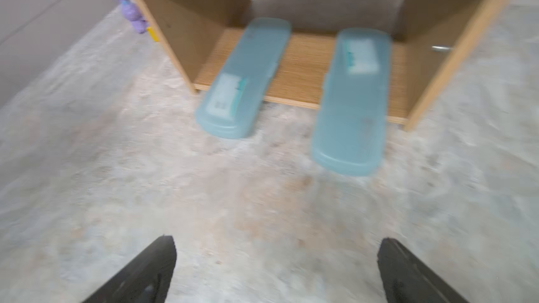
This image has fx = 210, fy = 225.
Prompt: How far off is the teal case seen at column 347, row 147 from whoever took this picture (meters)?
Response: 0.234 meters.

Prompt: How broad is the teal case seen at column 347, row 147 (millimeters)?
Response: Around 77 millimeters across.

